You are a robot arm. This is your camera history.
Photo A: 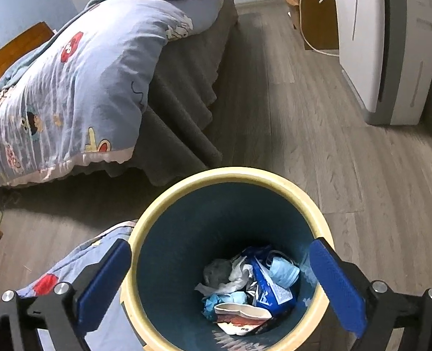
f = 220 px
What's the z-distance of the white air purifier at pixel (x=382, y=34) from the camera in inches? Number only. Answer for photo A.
14.2
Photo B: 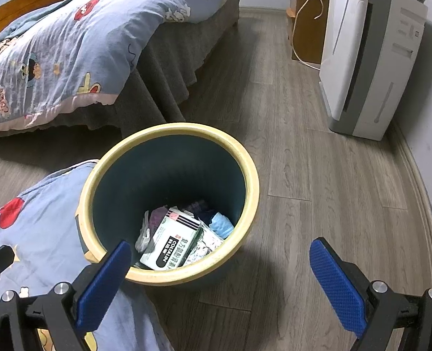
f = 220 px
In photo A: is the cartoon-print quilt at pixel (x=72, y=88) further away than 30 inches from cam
No.
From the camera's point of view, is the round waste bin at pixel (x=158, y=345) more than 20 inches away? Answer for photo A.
No.
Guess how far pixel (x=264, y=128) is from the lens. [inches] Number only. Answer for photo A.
28.6
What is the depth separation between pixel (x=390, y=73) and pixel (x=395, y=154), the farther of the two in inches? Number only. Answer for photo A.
2.9
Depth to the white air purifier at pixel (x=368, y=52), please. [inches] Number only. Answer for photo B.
18.1
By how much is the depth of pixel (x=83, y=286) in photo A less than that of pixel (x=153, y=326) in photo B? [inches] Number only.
7.6
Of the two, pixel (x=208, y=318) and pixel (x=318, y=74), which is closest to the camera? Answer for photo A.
pixel (x=208, y=318)
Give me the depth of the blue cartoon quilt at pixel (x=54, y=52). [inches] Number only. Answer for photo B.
16.2
